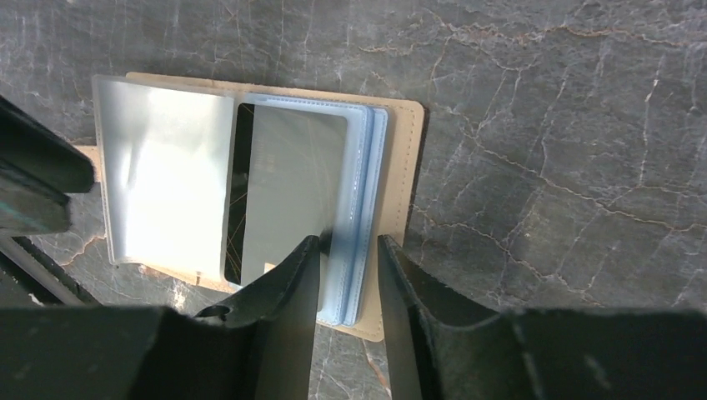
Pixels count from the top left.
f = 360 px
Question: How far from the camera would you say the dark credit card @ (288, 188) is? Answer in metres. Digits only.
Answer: 0.157

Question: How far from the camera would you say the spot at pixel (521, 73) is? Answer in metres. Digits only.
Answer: 0.130

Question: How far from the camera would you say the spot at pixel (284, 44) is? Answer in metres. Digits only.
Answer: 0.162

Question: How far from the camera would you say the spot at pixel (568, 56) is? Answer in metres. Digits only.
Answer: 0.124

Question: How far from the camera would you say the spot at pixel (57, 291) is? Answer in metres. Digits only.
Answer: 0.248

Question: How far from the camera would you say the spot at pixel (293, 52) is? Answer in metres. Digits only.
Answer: 0.161

